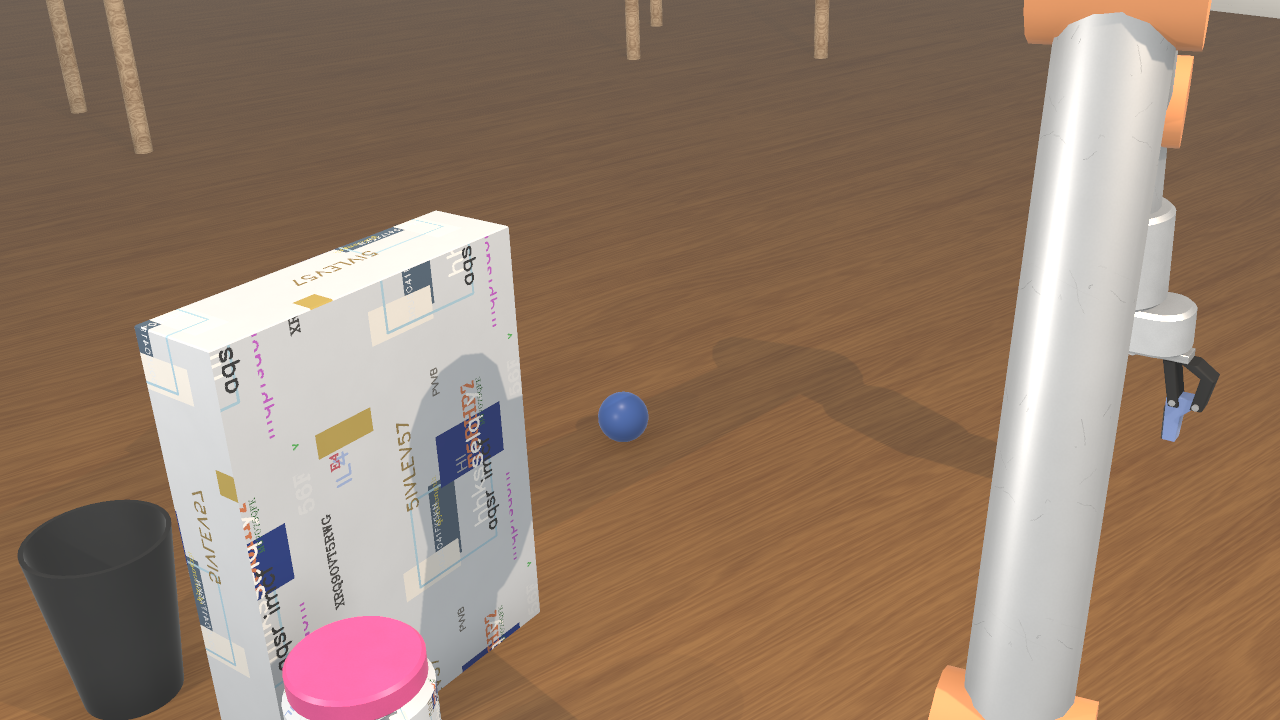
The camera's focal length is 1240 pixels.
Depth estimate for the surface at <215, 99>, please. (Unit: millimetres)
about 2335 mm
In terms of depth, which comes first from the camera: the cup at <111, 606> or the ball at <623, 416>?
the cup
Let me check the distance from the surface at <928, 602> to the cup at <111, 606>. (Unit: millimetres)
about 516 mm
Depth to the surface at <65, 309>, please. (Unit: millimetres)
about 1385 mm
What's the camera's distance to the surface at <487, 569>? (Unit: millimetres)
about 787 mm
Please give distance of the ball at <623, 416> from the box at <350, 452>. (Unit: millimetres)
about 396 mm
How far does the box at <350, 452> lie from the point of view of this shot? (Unit: millimetres)
about 667 mm
The surface at <313, 343> or the surface at <928, 602>: which one is farther away from the camera?
the surface at <928, 602>
